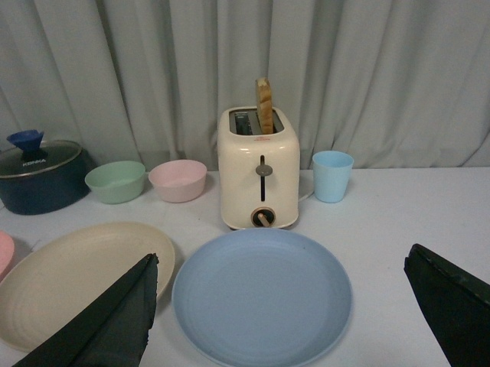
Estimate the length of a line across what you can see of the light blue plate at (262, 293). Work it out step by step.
Physical size: about 22.3 cm
Opposite edges: (171, 297), (351, 297)
Size in the image = 351 - 171 = 180 px
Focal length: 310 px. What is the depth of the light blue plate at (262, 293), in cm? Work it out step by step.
Depth = focal length * physical size / size in the image = 310 * 22.3 / 180 = 38.4 cm
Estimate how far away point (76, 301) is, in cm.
39.9
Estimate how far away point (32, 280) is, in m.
0.421
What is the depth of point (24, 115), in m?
0.638
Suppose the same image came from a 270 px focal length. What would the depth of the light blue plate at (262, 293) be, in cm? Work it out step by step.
Depth = focal length * physical size / size in the image = 270 * 22.3 / 180 = 33.5 cm
